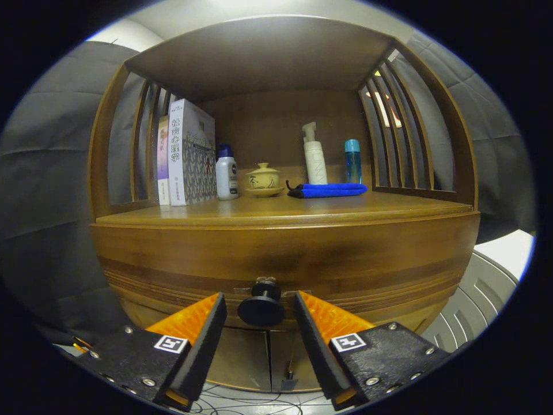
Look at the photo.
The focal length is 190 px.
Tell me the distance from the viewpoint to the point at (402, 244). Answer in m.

Approx. 0.148 metres.

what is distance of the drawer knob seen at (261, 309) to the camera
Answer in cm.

Approx. 12.2 centimetres.

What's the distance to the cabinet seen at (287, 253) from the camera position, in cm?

Approx. 15.7 centimetres.

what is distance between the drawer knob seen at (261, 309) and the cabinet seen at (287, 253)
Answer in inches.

Approx. 2.3 inches.

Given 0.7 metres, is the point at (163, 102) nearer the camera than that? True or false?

True.

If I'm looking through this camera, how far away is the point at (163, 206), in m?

Approx. 0.328 metres.

